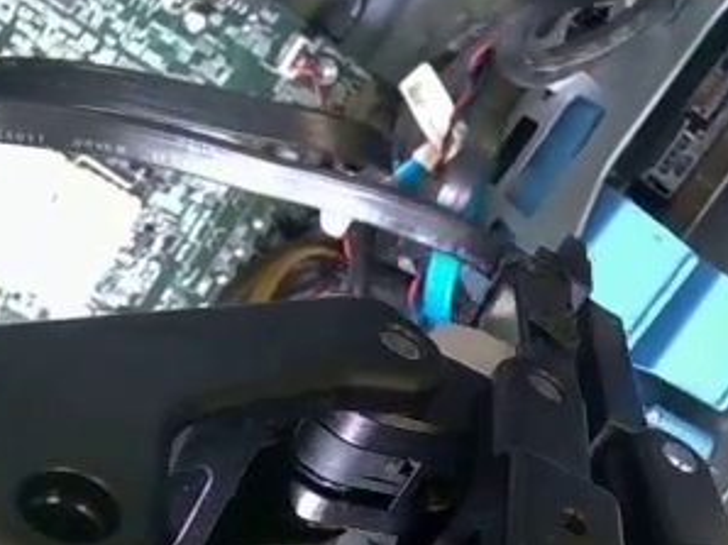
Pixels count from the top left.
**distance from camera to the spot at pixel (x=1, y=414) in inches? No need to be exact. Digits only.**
3

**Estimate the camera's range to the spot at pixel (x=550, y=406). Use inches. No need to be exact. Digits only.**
4

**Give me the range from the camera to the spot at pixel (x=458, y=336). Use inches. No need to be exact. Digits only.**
5

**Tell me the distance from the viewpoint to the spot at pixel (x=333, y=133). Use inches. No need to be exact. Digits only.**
6

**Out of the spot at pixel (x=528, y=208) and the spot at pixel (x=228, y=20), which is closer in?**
spot at pixel (x=528, y=208)

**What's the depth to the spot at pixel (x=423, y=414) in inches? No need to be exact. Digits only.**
4

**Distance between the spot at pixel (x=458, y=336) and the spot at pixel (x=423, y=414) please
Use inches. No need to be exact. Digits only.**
1

